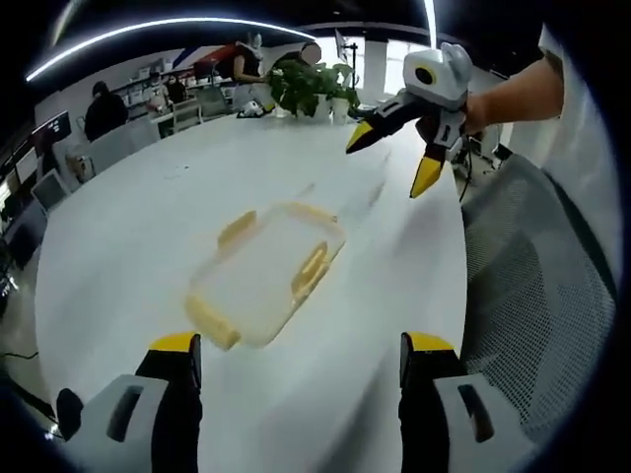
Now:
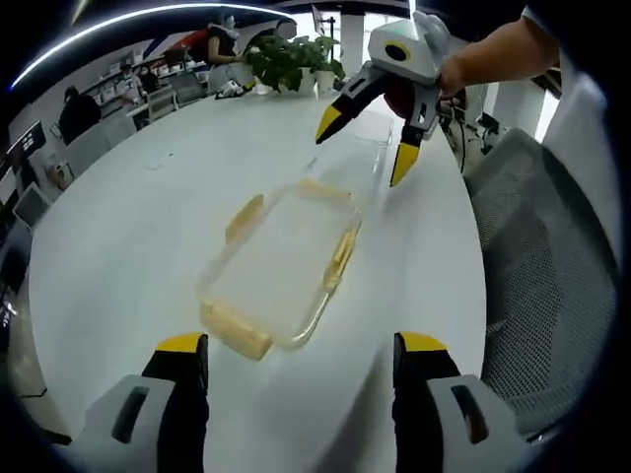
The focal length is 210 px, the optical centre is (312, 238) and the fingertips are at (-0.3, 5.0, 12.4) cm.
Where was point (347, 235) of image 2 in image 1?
[319, 252]
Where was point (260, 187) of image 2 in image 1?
[257, 204]
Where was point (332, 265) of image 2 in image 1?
[300, 277]
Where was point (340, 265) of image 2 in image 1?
[312, 279]
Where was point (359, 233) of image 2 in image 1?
[340, 253]
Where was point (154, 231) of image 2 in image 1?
[160, 233]
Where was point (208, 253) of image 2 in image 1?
[200, 257]
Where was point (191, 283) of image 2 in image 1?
[183, 284]
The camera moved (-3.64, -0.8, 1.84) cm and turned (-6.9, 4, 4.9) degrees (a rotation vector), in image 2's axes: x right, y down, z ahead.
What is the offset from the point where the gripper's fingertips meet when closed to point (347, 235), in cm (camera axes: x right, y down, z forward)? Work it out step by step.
Same point in image 1: (319, 252)
Lens distortion: small
Corrected for the turn = (319, 252) rotated by (6.9, -4, -4.9) degrees = (304, 227)
Shift in x = 304 - 347 = -43 px
Pixels from centre = 304 - 312 = -8 px
Depth = (focal length * move right - pixels from centre * move ahead) / shift = (210 * (-3.64) - (-8) * 1.84) / (-43) = (-764.4 - (-14.72)) / (-43) = -749.68 / (-43) = 17.4 cm
Right of the camera = (x - centre x) * depth / focal length = (347 - 312) * 17.4 / 210 = 2.9 cm
Down from the camera = (y - centre y) * depth / focal length = (235 - 238) * 17.4 / 210 = -0.2 cm
From the fingertips = (right, down, depth) - fingertips = (2.9, -0.2, 17.4) - (-0.3, 5.0, 12.4) = (3.2, -5.2, 5.0) cm
Between the fingers? no
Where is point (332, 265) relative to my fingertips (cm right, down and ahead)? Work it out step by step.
Same point in image 1: (300, 277)
Lens distortion: small
Corrected for the turn = (300, 277) rotated by (6.9, -4, -4.9) degrees = (288, 253)
Shift in x = 288 - 332 = -44 px
Pixels from centre = 288 - 312 = -24 px
Depth = (focal length * move right - pixels from centre * move ahead) / shift = (210 * (-3.64) - (-24) * 1.84) / (-44) = (-764.4 - (-44.16)) / (-44) = -720.24 / (-44) = 16.4 cm
Right of the camera = (x - centre x) * depth / focal length = (332 - 312) * 16.4 / 210 = 1.6 cm
Down from the camera = (y - centre y) * depth / focal length = (265 - 238) * 16.4 / 210 = 2.1 cm
From the fingertips = (right, down, depth) - fingertips = (1.6, 2.1, 16.4) - (-0.3, 5.0, 12.4) = (1.9, -2.9, 4.0) cm
Between the fingers? no
